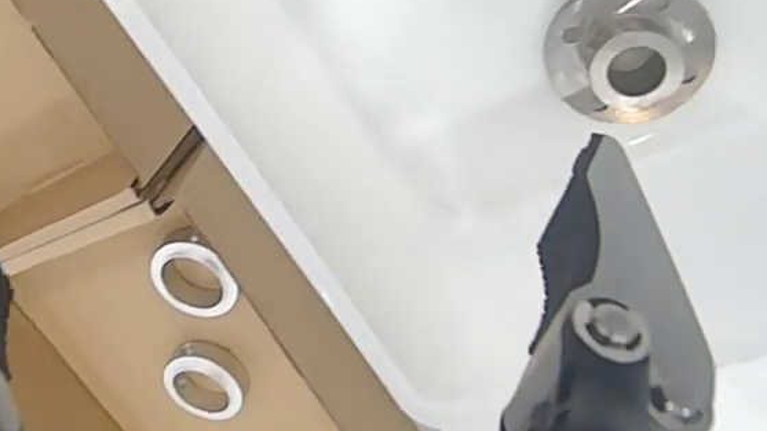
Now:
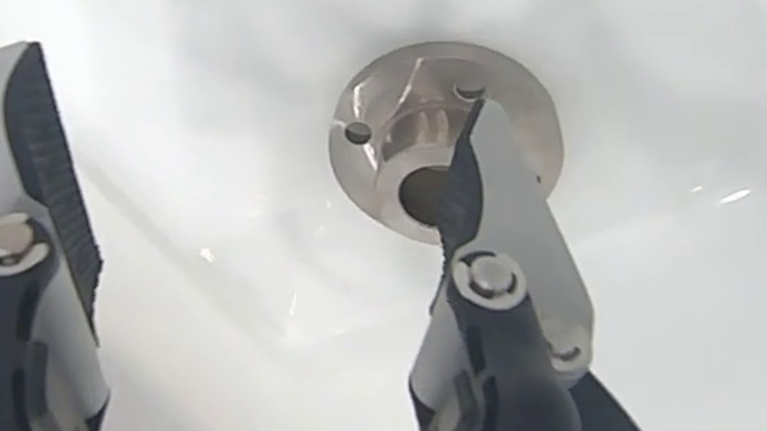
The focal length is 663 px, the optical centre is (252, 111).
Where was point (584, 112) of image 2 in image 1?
[724, 24]
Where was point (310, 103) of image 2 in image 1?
[528, 15]
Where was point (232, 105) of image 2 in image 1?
[469, 15]
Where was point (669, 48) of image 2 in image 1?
out of view
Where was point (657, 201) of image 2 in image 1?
out of view
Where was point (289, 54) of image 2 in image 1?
out of view
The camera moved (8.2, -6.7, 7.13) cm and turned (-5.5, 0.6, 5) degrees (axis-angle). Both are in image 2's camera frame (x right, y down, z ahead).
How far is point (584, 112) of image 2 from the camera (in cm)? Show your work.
Same point in image 1: (724, 24)
Lens distortion: too large to triangulate
Depth ≈ 15.3 cm
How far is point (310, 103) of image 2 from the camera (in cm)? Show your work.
Same point in image 1: (528, 15)
Lens distortion: small
With the camera's turn undone = (528, 15) rotated by (5.5, -0.6, -5) degrees = (513, -74)
Shift in x = 513 - 310 = 203 px
Pixels from centre = 513 - 252 = 261 px
Depth = (focal length * move right - pixels from centre * move ahead) / shift = (663 * 8.2 - 261 * 7.13) / 203 = (5436.6 - 1860.93) / 203 = 3575.67 / 203 = 17.6 cm
